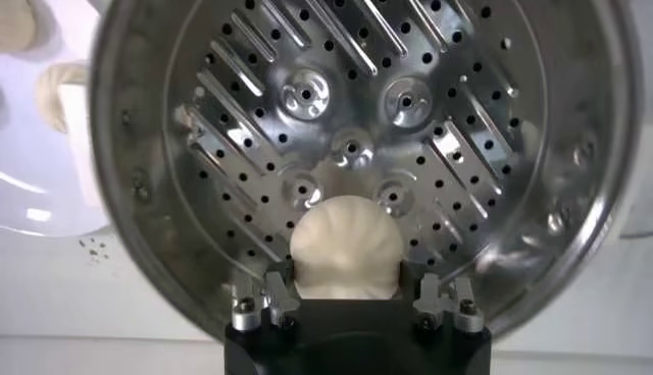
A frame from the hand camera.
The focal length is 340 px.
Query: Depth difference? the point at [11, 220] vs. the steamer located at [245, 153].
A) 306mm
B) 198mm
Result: B)
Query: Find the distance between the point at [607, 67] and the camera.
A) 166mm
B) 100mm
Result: A)
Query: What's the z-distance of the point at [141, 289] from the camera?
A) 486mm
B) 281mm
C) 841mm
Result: A)
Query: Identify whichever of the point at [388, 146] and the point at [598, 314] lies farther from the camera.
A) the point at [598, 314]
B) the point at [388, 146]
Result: A)
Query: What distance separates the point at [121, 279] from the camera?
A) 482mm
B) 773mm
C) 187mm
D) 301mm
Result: A)
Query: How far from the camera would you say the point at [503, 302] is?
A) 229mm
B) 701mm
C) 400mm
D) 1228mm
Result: A)
